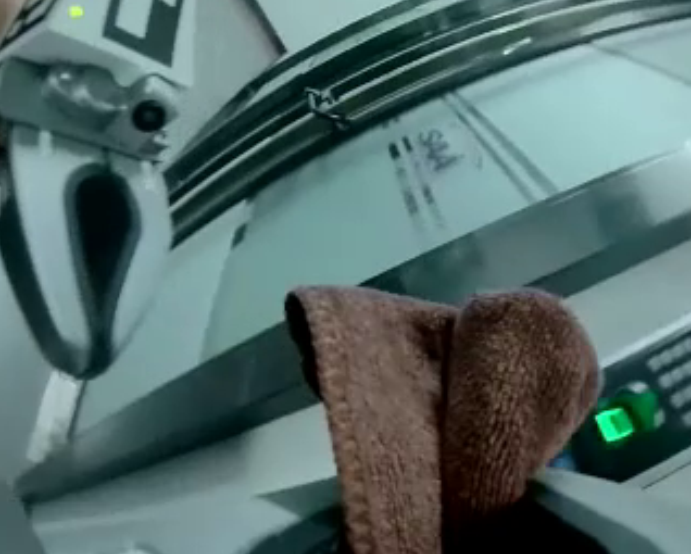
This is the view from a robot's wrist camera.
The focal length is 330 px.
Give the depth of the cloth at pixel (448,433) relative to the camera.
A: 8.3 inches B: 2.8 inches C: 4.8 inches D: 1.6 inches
B
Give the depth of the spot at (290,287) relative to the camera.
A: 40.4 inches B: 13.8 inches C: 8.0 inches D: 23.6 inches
D
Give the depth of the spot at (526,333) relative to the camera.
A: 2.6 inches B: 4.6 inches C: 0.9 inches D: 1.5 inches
A
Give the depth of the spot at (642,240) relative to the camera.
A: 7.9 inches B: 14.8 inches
A
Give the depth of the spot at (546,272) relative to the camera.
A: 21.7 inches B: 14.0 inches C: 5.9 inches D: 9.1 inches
D
